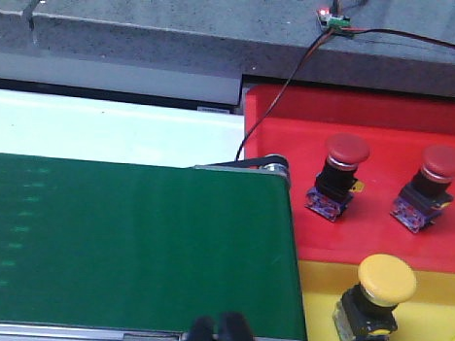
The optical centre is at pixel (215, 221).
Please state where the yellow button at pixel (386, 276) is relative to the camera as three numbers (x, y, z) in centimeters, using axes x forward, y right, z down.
31.4, 11.2, 3.6

